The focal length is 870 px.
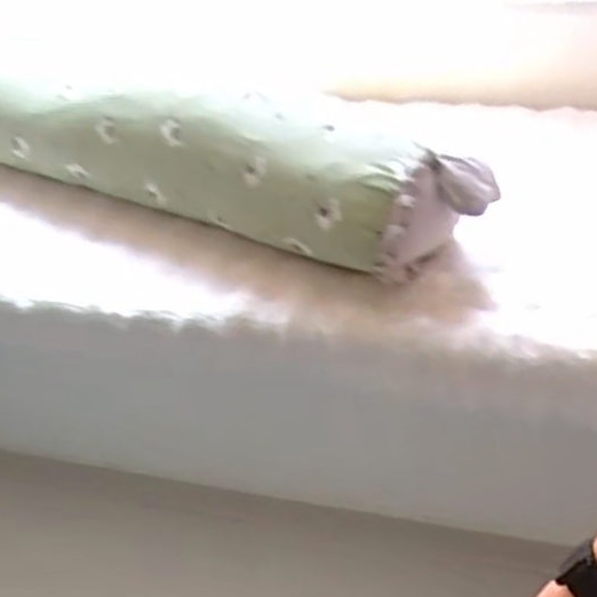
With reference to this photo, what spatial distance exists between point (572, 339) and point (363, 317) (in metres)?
0.257

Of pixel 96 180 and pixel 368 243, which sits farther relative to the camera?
pixel 96 180

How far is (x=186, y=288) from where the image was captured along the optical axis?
1.202 metres

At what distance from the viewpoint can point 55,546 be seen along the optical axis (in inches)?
62.11

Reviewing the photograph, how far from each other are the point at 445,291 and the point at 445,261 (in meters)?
0.071

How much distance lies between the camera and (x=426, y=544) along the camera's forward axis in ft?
4.636

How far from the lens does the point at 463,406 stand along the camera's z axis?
105.9 centimetres

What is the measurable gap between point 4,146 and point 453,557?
38.67 inches

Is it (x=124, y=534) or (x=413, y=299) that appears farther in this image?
(x=124, y=534)

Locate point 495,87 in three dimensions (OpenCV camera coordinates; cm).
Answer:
(32.9, -34.7, 150.1)

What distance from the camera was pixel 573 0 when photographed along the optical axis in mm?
1379

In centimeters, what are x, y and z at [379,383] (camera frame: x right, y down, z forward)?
(10.0, 10.6, 107.2)

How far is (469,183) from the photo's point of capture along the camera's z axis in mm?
1104

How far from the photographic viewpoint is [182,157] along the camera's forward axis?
121.0 cm

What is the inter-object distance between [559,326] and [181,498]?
0.734 meters

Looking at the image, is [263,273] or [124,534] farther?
[124,534]

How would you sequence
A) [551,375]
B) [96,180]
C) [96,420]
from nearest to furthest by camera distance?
[551,375]
[96,420]
[96,180]

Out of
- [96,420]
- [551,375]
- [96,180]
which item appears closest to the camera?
[551,375]

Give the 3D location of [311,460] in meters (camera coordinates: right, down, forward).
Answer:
(0.018, 0.222, 1.172)

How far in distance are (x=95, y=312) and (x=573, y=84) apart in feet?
2.642

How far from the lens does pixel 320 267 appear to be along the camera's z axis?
1.178 metres

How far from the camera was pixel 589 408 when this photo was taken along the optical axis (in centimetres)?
103.6

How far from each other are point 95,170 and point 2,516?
70.3cm
